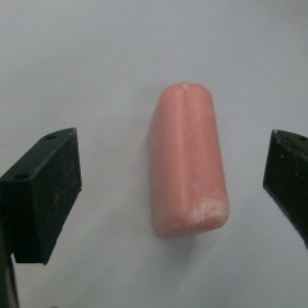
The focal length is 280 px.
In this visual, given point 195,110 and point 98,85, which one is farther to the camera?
point 98,85

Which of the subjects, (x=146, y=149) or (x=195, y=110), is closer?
(x=195, y=110)

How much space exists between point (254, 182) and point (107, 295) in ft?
0.38

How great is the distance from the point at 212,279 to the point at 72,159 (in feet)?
0.37

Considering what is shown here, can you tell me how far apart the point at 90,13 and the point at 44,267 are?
187 millimetres

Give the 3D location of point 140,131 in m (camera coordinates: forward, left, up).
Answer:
(0.189, 0.009, 0.015)

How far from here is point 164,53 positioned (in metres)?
0.22

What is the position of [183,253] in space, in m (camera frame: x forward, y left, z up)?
(0.165, -0.018, -0.059)

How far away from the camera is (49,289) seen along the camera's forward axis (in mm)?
147

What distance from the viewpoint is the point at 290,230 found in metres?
0.18

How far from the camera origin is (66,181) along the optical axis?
0.10 metres

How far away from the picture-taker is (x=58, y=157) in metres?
0.09

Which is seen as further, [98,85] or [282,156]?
[98,85]

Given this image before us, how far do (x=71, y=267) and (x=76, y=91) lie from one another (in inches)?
4.46

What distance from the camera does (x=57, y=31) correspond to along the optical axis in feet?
0.68

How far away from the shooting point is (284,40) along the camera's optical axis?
0.799ft

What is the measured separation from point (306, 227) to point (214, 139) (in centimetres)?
6.2

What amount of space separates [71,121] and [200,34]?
5.13 inches

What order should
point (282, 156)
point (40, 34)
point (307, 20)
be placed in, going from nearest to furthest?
1. point (282, 156)
2. point (40, 34)
3. point (307, 20)

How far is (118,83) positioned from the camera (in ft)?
0.66

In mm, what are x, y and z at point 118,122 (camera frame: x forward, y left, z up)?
(189, 24, 21)

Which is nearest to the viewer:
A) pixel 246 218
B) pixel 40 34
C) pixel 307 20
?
pixel 246 218

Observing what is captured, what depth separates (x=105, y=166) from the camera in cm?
17.7
